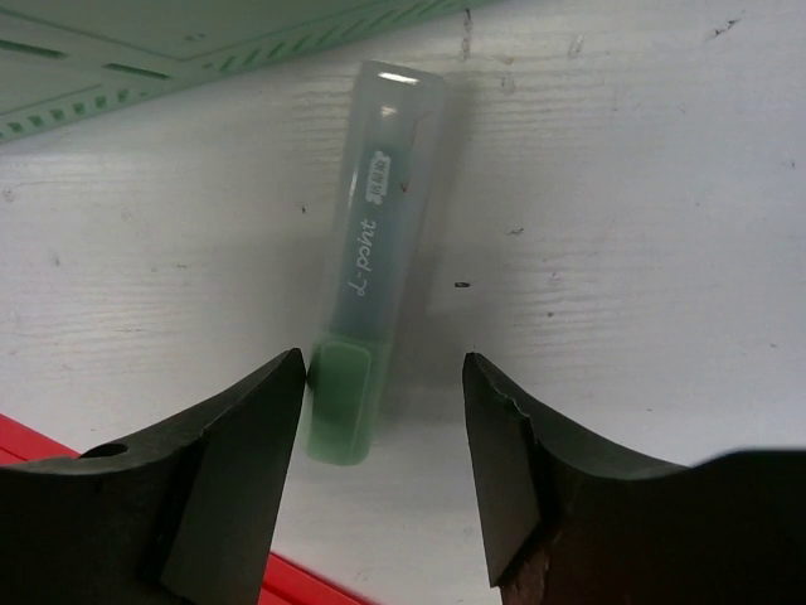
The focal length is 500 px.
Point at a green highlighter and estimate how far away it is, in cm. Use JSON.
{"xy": [398, 101], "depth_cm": 12.7}
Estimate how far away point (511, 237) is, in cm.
14.0
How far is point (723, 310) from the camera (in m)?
0.143
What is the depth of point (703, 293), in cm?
14.1
